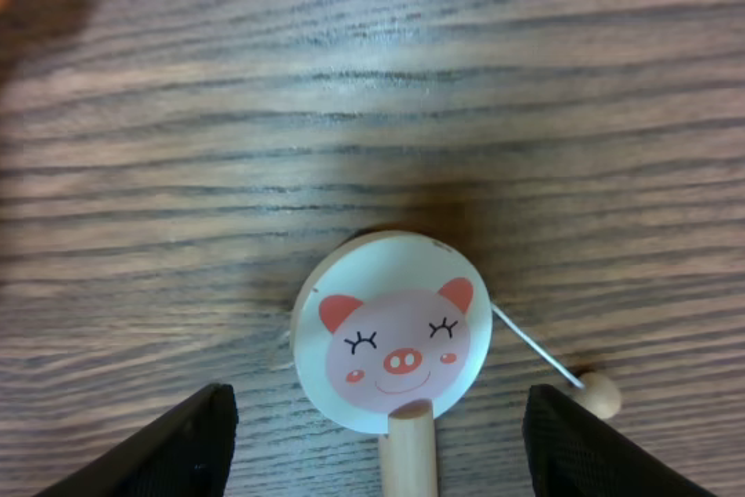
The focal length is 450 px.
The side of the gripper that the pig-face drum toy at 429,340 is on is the right.
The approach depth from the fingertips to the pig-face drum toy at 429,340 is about 1.5 centimetres.
